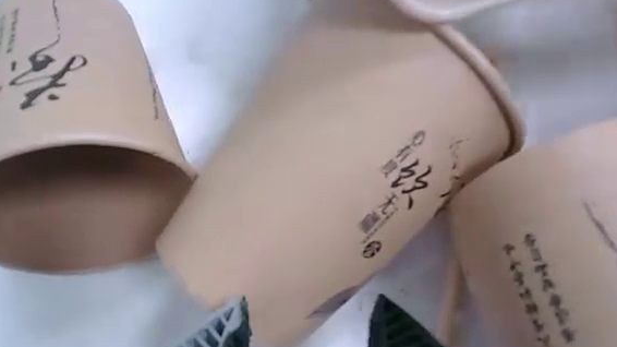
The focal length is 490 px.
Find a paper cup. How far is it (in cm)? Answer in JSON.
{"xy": [70, 182], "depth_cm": 19.1}
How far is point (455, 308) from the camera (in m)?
0.157
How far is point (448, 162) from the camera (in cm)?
12.7
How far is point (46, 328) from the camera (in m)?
0.202
